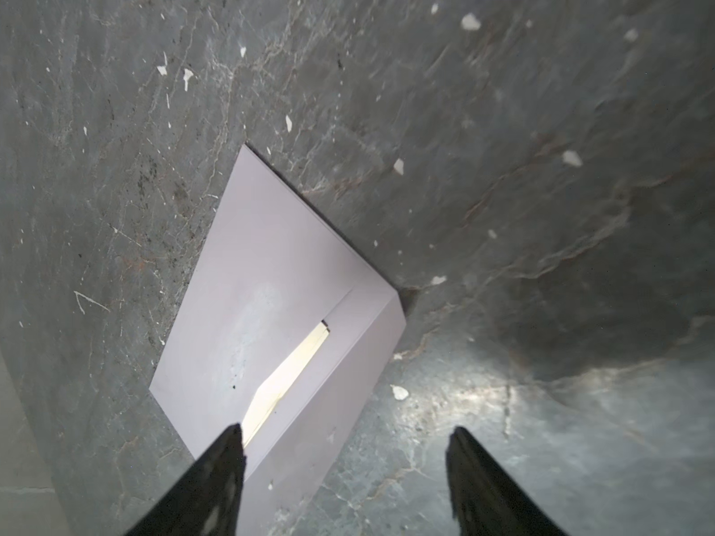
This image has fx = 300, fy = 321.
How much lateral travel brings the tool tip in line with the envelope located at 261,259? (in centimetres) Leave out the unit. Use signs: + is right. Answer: -4.6
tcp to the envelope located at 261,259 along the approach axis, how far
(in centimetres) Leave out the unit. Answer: 9.3
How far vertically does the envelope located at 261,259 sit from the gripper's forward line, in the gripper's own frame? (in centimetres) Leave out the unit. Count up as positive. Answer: +1.5
